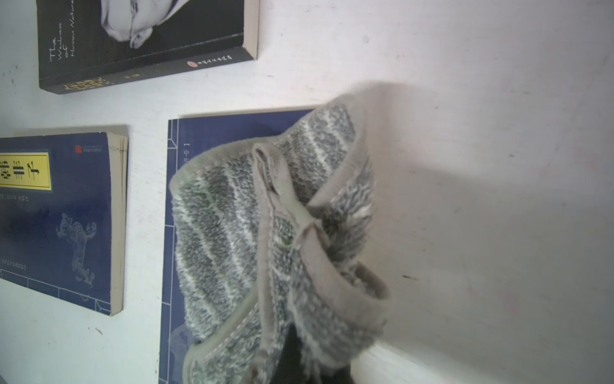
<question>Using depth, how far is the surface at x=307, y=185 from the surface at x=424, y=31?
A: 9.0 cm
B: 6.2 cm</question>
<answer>A: 9.0 cm</answer>
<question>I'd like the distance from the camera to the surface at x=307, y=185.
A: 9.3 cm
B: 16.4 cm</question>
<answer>A: 9.3 cm</answer>
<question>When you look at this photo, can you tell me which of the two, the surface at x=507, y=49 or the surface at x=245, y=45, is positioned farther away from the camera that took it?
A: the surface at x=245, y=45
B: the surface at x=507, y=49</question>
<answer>A: the surface at x=245, y=45</answer>
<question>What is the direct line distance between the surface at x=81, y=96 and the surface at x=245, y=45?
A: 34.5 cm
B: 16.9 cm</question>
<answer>B: 16.9 cm</answer>
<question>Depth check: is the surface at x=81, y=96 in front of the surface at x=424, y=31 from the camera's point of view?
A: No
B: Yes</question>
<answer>A: No</answer>
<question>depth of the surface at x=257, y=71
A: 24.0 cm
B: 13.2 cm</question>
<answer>B: 13.2 cm</answer>
